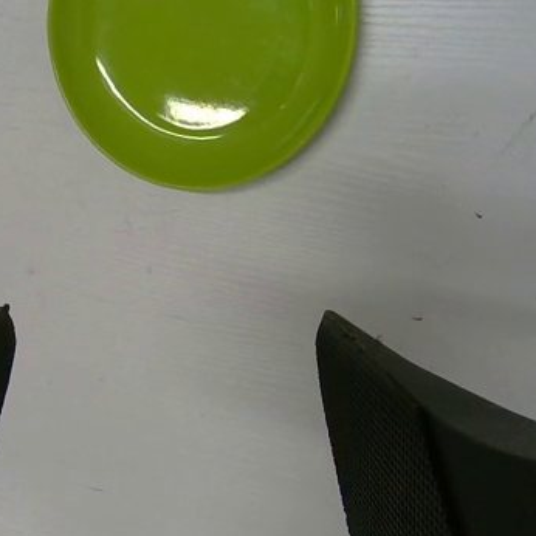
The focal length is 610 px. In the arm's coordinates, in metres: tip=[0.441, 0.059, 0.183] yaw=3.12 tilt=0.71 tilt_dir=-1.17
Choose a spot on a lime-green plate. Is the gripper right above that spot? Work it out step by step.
Lime-green plate: at (205, 10)
Going straight down, the gripper lands at: (290, 211)
Gap right in the image ≈ -0.044 m
Gap up in the image ≈ 0.095 m
Image right, in the arm's axes = (cos(yaw), sin(yaw)) = (cos(3.12), sin(3.12)) = (-1.000, 0.022)
Image up, in the arm's axes = (-sin(yaw), cos(yaw)) = (-0.022, -1.000)
Move = gap right × image right + gap up × image up = -0.044 × (-1.000, 0.022) + 0.095 × (-0.022, -1.000) = (0.042, -0.096) m
Goal = tip + move = (0.441, 0.059) + (0.042, -0.096) = (0.483, -0.037) m
Length of the move = √(0.042² + (-0.096)²) = 0.105 m
Lined up (within 0.02 m)? 0.105 ≥ 0.02, so no
